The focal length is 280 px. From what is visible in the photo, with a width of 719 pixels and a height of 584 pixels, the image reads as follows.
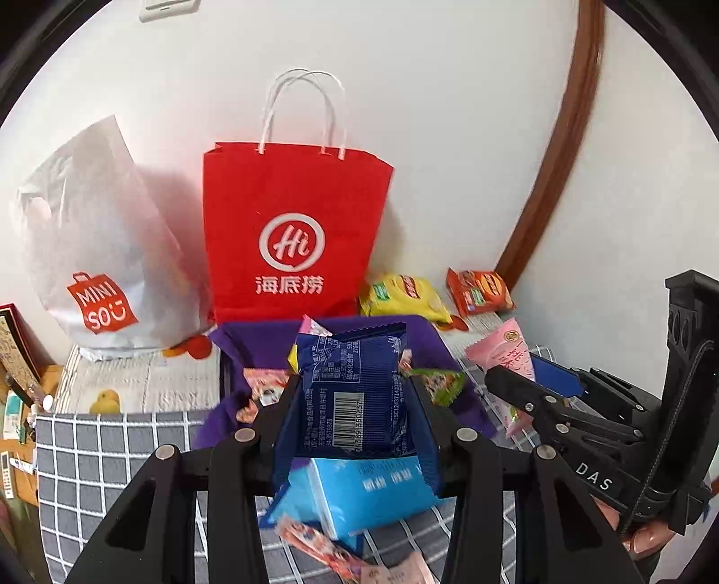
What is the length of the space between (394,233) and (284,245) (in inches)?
9.84

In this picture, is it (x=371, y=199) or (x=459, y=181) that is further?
(x=459, y=181)

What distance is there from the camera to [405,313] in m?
0.487

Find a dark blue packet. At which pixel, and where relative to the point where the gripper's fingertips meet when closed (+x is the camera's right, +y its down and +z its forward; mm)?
[354,386], offset (0, -5, -21)

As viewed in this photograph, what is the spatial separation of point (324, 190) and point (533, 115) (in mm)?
518

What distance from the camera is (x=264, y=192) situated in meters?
0.285

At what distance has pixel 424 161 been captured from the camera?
0.425 m

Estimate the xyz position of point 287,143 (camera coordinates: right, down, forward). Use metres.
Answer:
(-0.096, -0.242, 0.334)

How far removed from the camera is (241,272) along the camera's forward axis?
345 mm

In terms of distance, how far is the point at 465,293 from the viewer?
22.81 inches

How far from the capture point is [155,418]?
252 mm

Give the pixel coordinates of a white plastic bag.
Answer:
(94, 251)

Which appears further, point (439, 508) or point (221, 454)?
point (439, 508)

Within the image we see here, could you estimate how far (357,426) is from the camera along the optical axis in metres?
0.103

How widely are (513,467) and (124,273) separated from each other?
0.363 m

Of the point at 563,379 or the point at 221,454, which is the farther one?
the point at 563,379

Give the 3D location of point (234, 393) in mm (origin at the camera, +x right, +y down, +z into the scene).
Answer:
(-138, 93, 288)

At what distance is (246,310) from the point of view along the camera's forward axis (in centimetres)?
38.7

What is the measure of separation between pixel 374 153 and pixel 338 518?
1.571 feet

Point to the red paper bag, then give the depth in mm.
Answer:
[292,234], 334 mm
